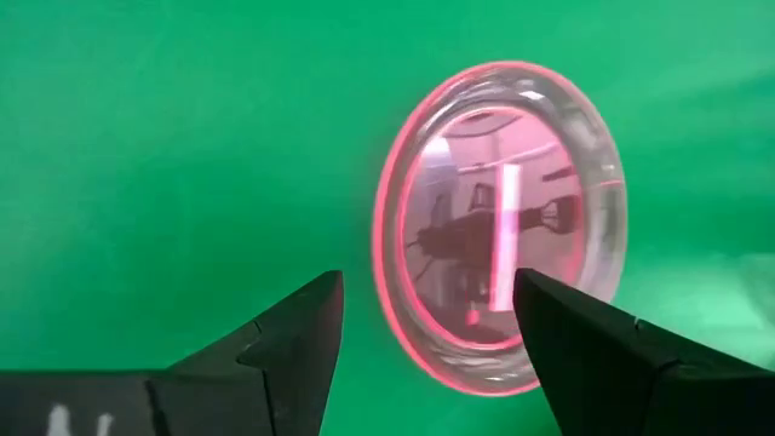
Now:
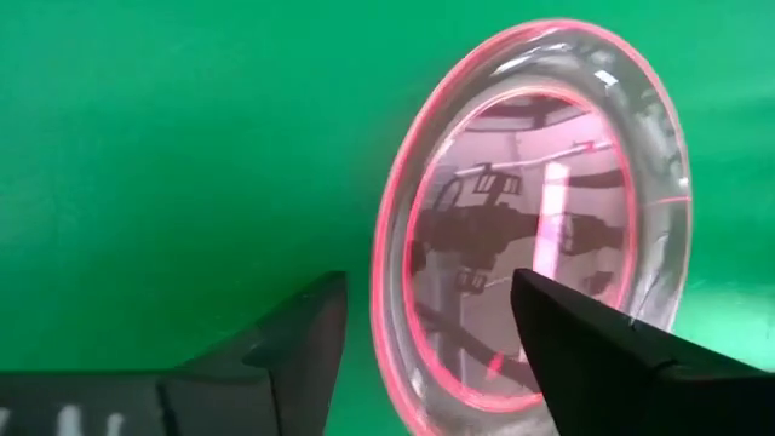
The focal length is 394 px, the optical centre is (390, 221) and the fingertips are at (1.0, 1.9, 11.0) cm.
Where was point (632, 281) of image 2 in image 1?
[582, 255]
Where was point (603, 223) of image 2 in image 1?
[556, 206]
